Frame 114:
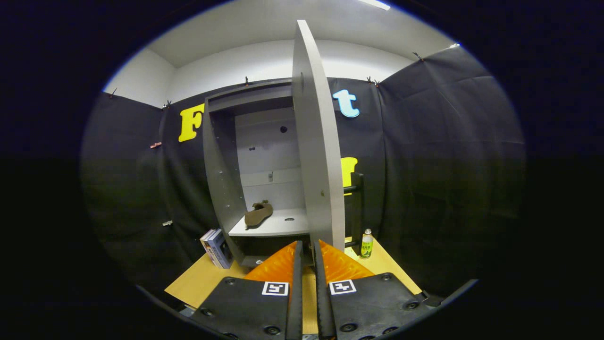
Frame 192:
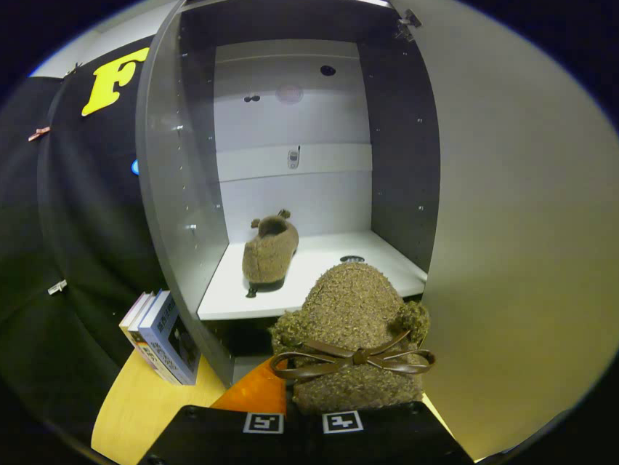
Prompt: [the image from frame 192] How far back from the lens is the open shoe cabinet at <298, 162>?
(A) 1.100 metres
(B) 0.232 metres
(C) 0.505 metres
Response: (C) 0.505 metres

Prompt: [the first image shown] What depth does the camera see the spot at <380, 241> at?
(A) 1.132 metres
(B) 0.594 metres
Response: (A) 1.132 metres

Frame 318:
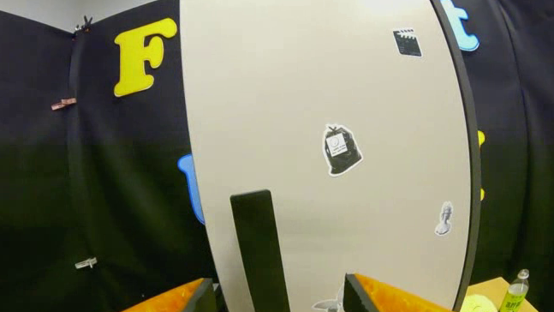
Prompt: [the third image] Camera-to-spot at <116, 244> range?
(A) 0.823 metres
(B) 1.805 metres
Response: (A) 0.823 metres

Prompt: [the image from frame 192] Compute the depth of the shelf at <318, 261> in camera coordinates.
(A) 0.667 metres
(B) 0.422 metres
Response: (B) 0.422 metres

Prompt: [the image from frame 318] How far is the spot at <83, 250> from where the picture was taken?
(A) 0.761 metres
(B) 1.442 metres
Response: (A) 0.761 metres

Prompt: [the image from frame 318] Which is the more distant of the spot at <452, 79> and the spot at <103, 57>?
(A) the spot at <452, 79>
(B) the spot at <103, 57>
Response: (B) the spot at <103, 57>

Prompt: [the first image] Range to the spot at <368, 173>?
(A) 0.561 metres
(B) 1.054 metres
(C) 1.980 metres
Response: (B) 1.054 metres

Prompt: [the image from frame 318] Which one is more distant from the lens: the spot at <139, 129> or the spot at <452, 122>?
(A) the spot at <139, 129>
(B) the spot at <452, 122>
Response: (A) the spot at <139, 129>

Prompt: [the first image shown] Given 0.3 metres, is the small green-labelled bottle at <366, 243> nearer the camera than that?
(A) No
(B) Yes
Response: (A) No

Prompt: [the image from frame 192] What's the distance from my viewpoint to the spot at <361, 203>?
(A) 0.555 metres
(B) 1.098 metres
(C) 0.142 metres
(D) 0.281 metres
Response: (A) 0.555 metres

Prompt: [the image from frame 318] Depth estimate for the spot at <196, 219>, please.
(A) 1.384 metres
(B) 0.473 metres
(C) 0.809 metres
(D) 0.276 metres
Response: (C) 0.809 metres

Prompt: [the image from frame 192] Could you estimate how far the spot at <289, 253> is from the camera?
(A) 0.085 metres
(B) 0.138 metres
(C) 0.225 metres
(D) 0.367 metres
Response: (D) 0.367 metres

